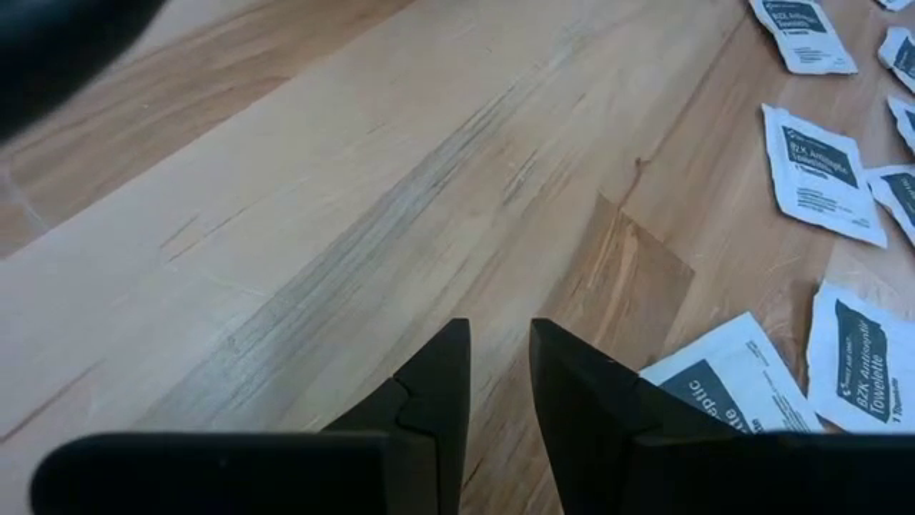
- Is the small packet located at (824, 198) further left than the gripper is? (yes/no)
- No.
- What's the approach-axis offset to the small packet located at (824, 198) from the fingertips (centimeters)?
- 8.4 centimeters.
